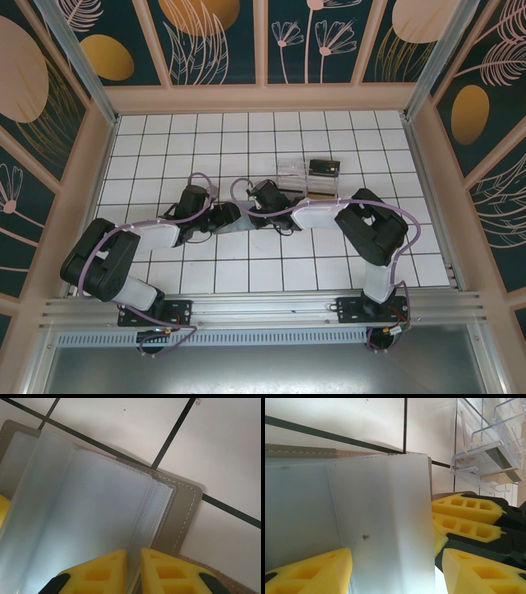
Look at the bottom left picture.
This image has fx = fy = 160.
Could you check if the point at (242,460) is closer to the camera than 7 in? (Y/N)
Y

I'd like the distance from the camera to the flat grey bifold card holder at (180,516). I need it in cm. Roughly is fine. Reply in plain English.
The camera is separated from the flat grey bifold card holder at (180,516) by 10 cm.

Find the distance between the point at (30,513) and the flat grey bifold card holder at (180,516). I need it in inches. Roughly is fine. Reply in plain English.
Measured in 3D, the distance from the point at (30,513) to the flat grey bifold card holder at (180,516) is 4 in.

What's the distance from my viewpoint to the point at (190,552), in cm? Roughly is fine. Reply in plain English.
The camera is separated from the point at (190,552) by 9 cm.

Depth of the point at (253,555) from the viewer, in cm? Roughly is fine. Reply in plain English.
From the lens, the point at (253,555) is about 9 cm away.

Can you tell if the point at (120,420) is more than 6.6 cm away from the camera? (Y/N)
Y

